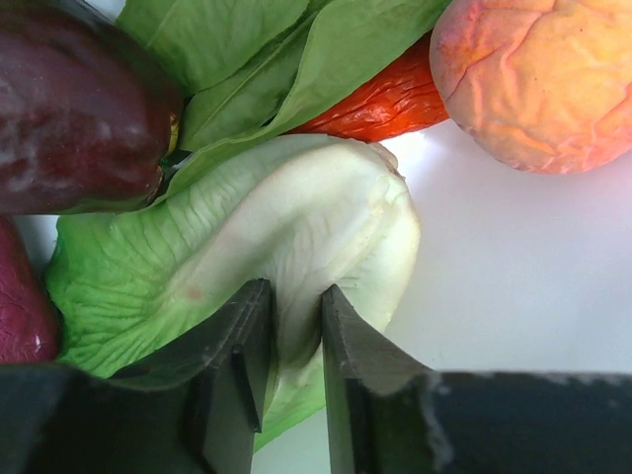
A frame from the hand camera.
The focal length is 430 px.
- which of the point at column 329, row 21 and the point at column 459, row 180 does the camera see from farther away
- Looks like the point at column 459, row 180.
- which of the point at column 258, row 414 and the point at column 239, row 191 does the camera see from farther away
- Looks like the point at column 239, row 191.
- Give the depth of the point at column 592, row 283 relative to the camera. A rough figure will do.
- That's 5 inches.
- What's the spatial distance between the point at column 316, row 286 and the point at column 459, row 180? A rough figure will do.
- Around 4 inches, point to point.
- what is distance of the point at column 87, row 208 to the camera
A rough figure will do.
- 5 inches, roughly.
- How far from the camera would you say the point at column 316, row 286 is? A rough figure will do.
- Maybe 5 inches.
